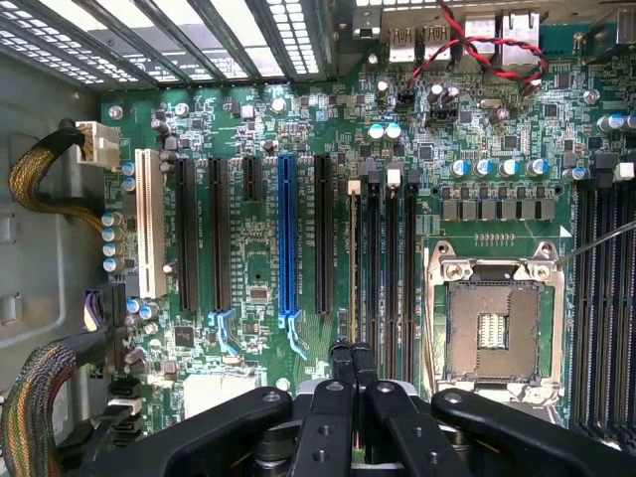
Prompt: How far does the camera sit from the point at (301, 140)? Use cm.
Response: About 22.5 cm.

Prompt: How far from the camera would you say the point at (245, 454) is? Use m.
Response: About 0.095 m.

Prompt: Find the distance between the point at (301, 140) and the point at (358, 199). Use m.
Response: About 0.048 m.

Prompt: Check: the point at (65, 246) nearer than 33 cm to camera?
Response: Yep.

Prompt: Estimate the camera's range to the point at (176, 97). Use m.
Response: About 0.230 m.

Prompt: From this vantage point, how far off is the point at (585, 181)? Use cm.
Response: About 20.3 cm.

